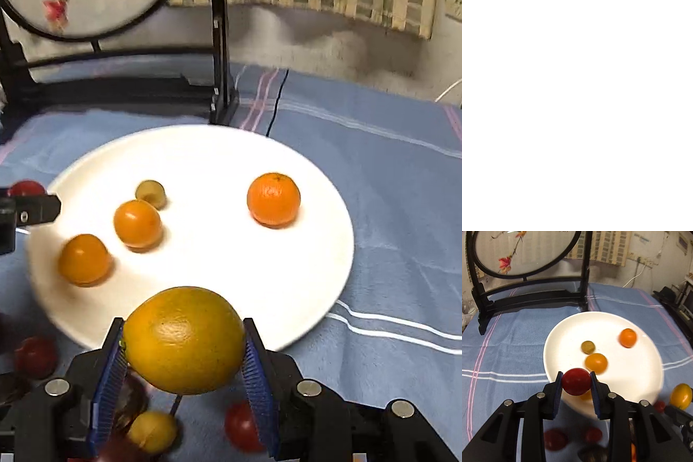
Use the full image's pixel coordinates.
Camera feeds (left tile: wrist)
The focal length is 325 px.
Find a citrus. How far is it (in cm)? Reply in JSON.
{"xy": [184, 340], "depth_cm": 9.3}
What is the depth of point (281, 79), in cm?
48.4
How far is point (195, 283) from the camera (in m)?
0.238
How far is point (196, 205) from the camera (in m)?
0.291
